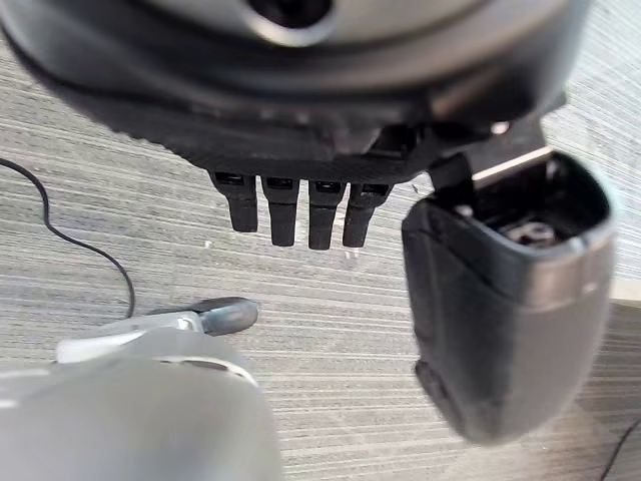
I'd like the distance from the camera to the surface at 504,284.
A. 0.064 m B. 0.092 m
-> A
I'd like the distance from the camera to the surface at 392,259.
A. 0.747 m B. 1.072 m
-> A
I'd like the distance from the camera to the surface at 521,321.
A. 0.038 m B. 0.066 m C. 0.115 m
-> B
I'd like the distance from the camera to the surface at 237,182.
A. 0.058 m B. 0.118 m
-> B
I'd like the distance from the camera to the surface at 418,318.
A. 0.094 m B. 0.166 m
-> A
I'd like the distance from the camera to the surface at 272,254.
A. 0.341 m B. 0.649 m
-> B
